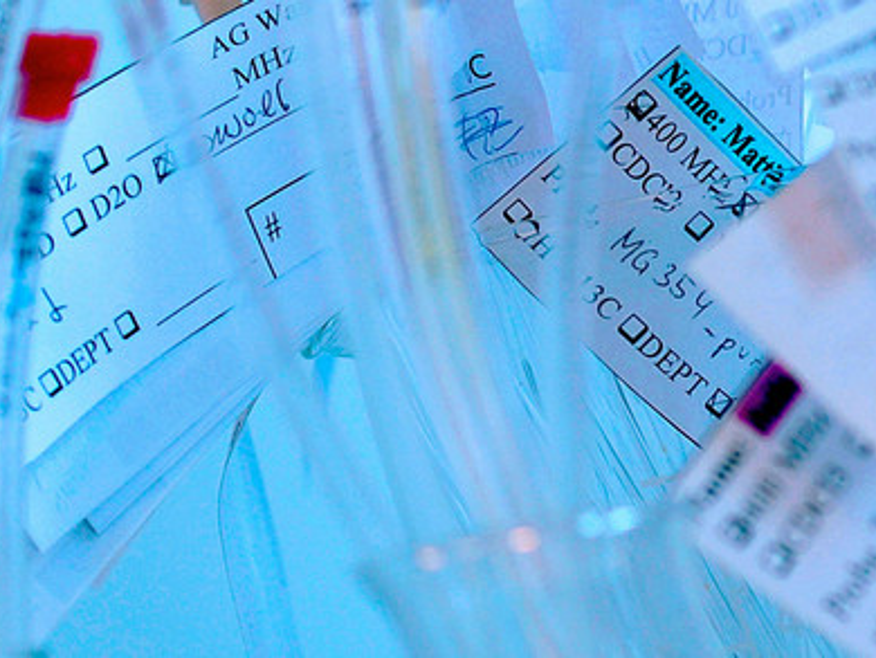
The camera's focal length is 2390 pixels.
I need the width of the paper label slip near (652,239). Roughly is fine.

0.04 metres.

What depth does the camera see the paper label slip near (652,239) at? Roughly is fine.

0.26 metres.

